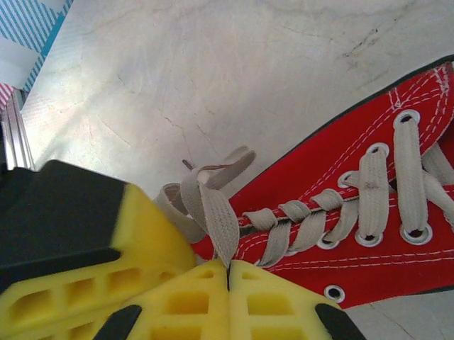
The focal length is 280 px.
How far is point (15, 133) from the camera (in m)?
0.505
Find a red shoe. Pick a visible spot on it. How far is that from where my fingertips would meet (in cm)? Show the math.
Where the fingertips would meet: pixel (228, 275), depth ≈ 9.3 cm
Red shoe: pixel (336, 180), depth ≈ 12.4 cm
Forward = object depth − fingertip depth = 12.4 − 9.3 = 3.1 cm
Right of the fingertips ≈ 4.9 cm
Down from the fingertips ≈ -3.1 cm
Straight-line distance = √(forward² + right² + down²) = √(3.1² + 4.9² + (-3.1)²) = 6.6 cm
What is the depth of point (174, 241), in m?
0.105
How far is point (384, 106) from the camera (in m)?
0.121
